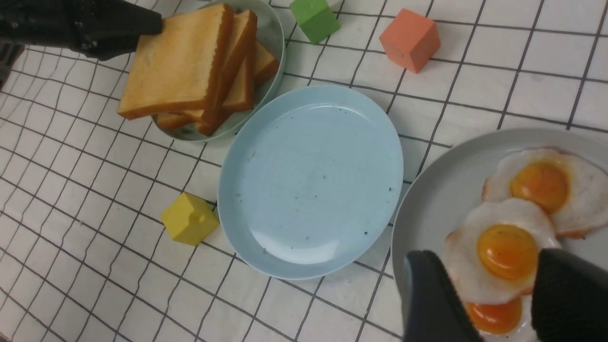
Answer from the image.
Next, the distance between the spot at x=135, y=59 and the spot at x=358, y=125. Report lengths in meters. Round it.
Approximately 0.27 meters.
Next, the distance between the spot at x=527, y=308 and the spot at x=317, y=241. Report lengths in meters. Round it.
Approximately 0.18 meters.
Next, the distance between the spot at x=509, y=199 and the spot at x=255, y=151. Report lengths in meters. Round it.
Approximately 0.25 meters.
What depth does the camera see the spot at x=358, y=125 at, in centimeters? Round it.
Approximately 42 centimeters.
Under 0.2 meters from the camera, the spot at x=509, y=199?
No.
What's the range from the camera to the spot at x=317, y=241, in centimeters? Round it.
Approximately 40 centimeters.
